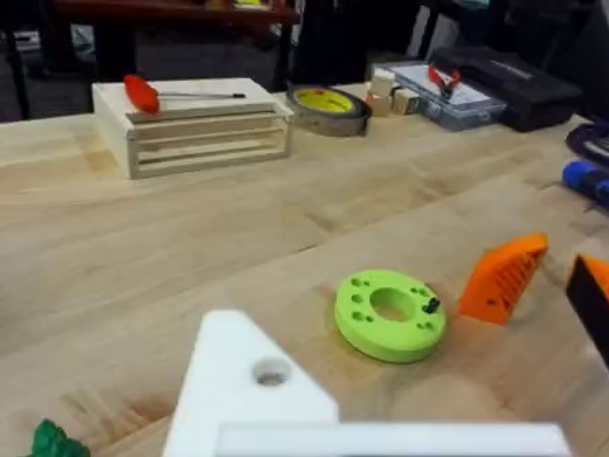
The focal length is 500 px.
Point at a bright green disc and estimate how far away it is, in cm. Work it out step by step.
Pixel: (386, 323)
Edges: (337, 296), (441, 336)
Apparent span = √((441 − 337)² + (336 − 296)²) = 111 px
True span ≈ 8.5 cm
Depth = focal length × true span / apparent span = 500 × 8.5 / 111 = 38.3 cm
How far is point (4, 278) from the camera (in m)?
0.358
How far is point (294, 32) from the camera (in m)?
2.755
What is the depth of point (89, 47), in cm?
277.0
